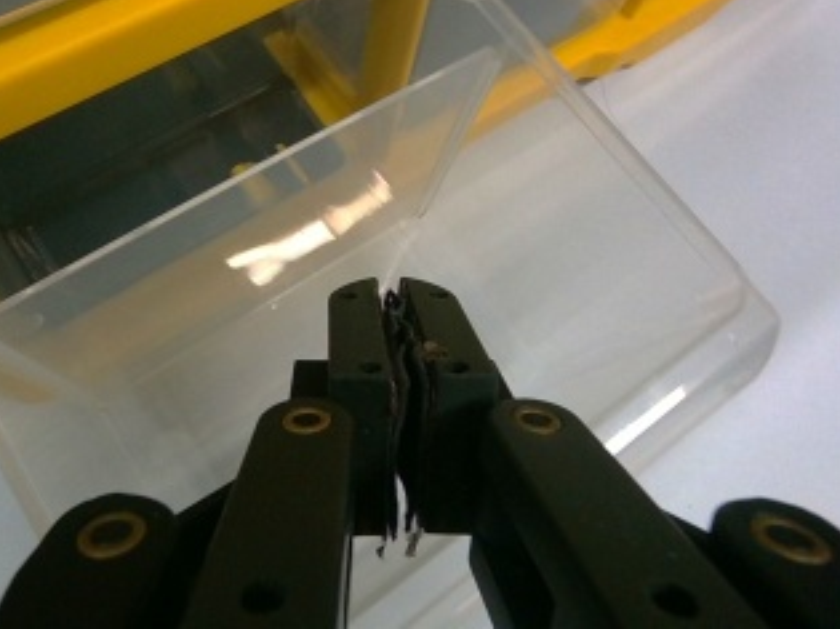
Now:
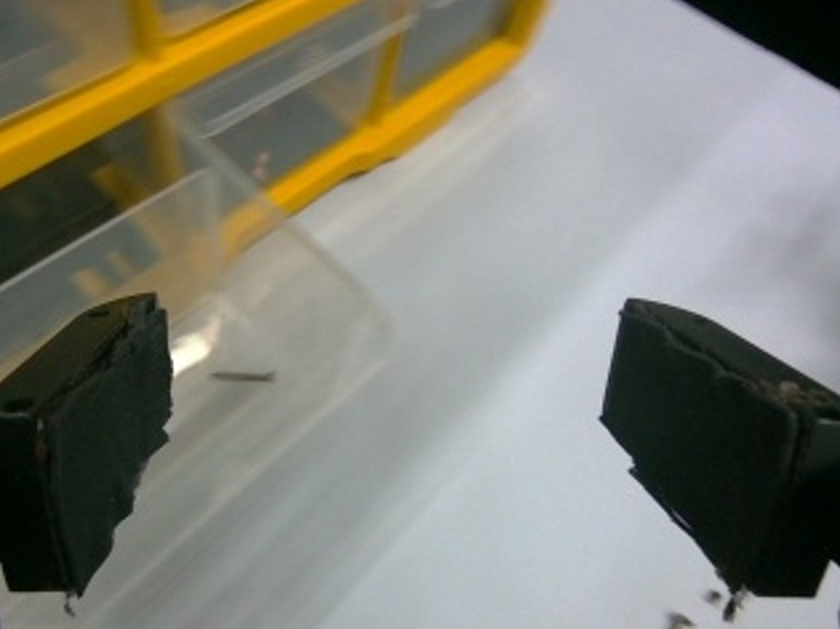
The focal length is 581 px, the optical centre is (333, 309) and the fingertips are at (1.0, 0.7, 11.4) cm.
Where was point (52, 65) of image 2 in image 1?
out of view
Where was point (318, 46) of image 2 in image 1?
out of view
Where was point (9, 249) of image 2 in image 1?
[157, 129]
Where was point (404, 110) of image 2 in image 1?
out of view
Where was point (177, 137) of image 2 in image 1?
out of view
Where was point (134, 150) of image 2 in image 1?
[325, 12]
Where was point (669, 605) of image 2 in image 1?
out of view
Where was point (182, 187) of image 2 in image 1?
[447, 76]
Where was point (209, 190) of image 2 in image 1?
[481, 79]
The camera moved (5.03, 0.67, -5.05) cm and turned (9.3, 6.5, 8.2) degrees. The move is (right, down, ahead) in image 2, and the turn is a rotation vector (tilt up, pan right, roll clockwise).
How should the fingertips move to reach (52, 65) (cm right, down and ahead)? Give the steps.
Same point in image 1: out of view, so can't triangulate
Depth by eye: about 14.9 cm
Right of the camera = (x - centre x) * depth / focal length = (52 - 333) * 14.9 / 581 = -7.2 cm
Down from the camera = (y - centre y) * depth / focal length = (65 - 309) * 14.9 / 581 = -6.3 cm
From the fingertips = (right, down, depth) - fingertips = (-7.2, -6.3, 14.9) - (1.0, 0.7, 11.4) = (-8.2, -7.0, 3.5) cm
If I closed now, would that point be between the fingertips? no
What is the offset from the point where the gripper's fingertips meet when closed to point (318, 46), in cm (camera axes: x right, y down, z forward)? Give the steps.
Same point in image 1: out of view, so can't triangulate
Depth by eye: about 21.2 cm
Right of the camera = (x - centre x) * depth / focal length = (318 - 333) * 21.2 / 581 = -0.5 cm
Down from the camera = (y - centre y) * depth / focal length = (46 - 309) * 21.2 / 581 = -9.6 cm
From the fingertips = (right, down, depth) - fingertips = (-0.5, -9.6, 21.2) - (1.0, 0.7, 11.4) = (-1.5, -10.3, 9.8) cm
If I closed now, would that point be between the fingertips? no
